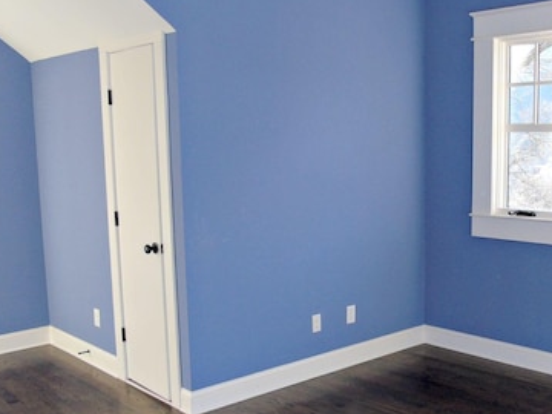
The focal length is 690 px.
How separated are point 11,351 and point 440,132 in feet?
11.5

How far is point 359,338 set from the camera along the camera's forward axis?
4.65 m

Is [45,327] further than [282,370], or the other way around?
[45,327]

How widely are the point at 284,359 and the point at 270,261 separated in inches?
24.8

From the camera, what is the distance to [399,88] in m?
4.77

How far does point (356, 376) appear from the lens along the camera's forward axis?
4371 mm

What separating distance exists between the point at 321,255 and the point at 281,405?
992 mm

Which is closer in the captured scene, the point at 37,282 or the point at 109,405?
the point at 109,405

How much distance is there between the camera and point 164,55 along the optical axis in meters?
3.74

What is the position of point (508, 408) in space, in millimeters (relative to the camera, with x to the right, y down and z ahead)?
(1306, 1134, 3732)

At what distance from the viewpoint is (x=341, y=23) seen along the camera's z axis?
14.5ft

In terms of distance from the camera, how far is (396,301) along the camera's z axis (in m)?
4.86

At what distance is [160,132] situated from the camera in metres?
3.83

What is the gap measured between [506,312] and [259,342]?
1700 millimetres

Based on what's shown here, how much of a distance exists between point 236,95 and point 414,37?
161cm

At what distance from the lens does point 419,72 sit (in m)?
4.89

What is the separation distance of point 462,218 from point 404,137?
2.31ft

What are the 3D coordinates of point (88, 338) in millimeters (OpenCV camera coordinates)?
(-1306, 919, 4893)

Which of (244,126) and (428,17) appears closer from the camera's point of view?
(244,126)

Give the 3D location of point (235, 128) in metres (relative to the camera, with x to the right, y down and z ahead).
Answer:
(-0.22, -0.44, 3.92)

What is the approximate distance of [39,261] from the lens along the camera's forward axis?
211 inches
